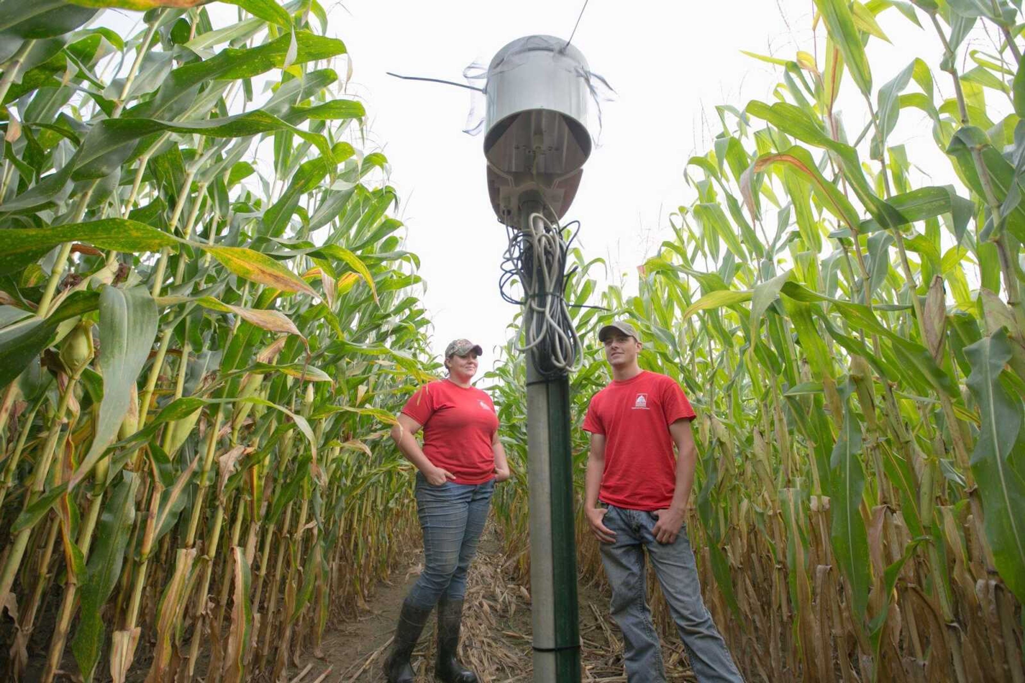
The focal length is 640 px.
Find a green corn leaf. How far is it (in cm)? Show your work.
Position in the image: (850, 512)
Edge pixels: (846, 407), (860, 618)
Span in the image = sqrt((860 - 846)^2 + (618 - 407)^2) = 211 px
True span ≈ 47.8 cm
Depth = focal length * true span / span in the image = 640 * 47.8 / 211 = 145.0 cm
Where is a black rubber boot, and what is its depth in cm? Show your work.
Position in the image: (405, 643)
Edge pixels: (395, 682), (414, 605)
Span in the image = sqrt((414 - 395)^2 + (682 - 605)^2) = 79 px
True span ≈ 31.7 cm
Depth = focal length * true span / span in the image = 640 * 31.7 / 79 = 256.8 cm
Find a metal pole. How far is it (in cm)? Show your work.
Position in the image: (548, 513)
Edge pixels: (528, 197), (561, 681)
Span in the image = sqrt((561 - 528)^2 + (681 - 197)^2) = 485 px
True span ≈ 135.5 cm
Depth = focal length * true span / span in the image = 640 * 135.5 / 485 = 178.8 cm
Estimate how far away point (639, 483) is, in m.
2.279
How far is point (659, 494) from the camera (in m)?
2.254
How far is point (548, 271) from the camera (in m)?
1.993
